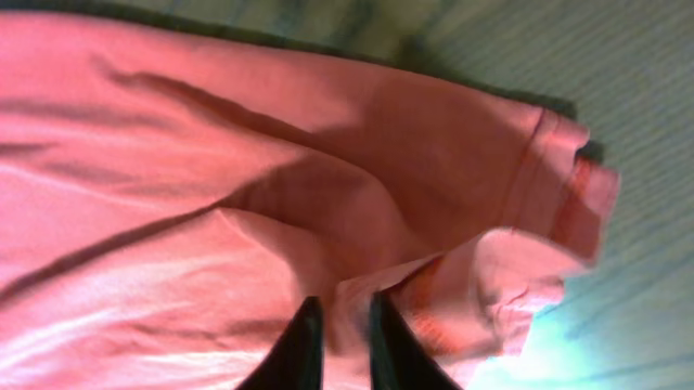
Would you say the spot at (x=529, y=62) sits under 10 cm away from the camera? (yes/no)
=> No
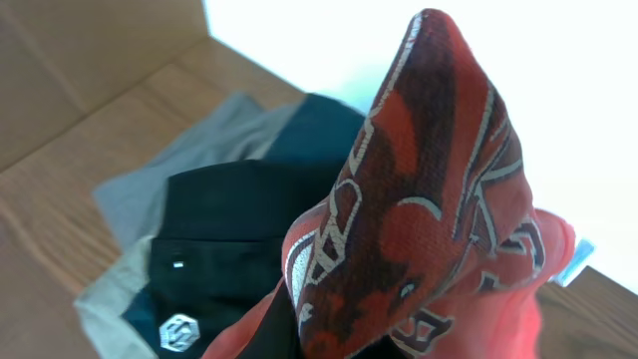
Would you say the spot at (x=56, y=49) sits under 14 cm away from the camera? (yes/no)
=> No
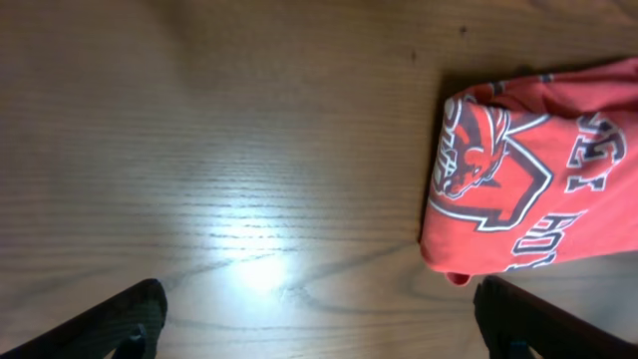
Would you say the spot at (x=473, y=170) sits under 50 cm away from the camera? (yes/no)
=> Yes
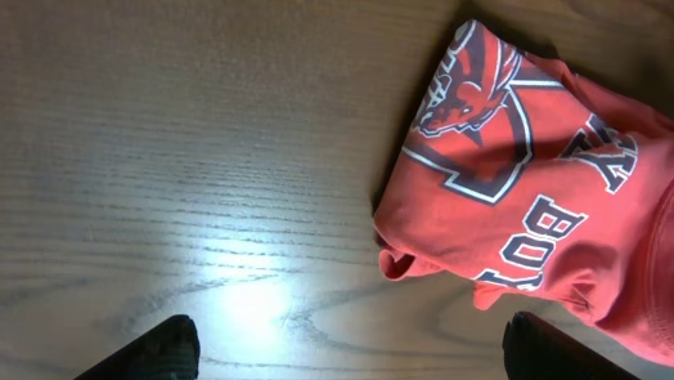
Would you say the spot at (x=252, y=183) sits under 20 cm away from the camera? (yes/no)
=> No
